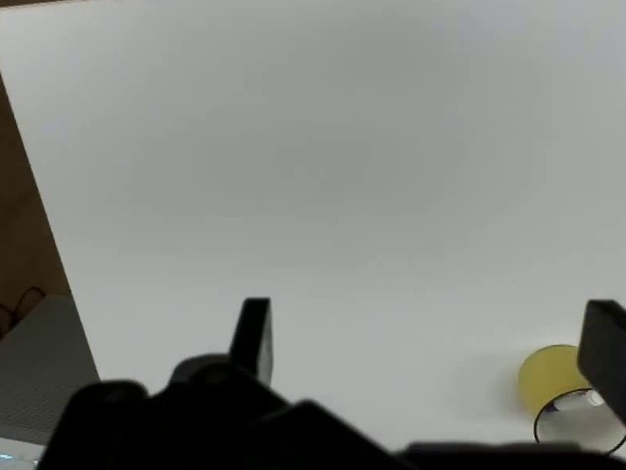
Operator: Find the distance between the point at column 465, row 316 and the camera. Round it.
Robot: I'd say 0.63 meters.
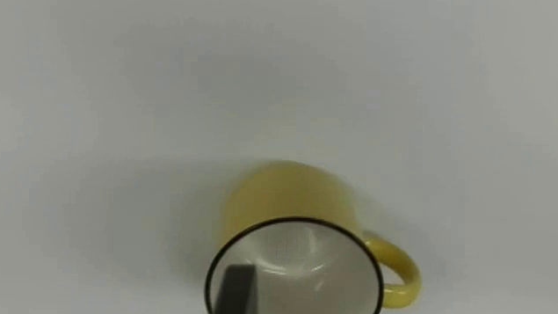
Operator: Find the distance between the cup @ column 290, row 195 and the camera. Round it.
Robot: I'd say 0.36 meters.
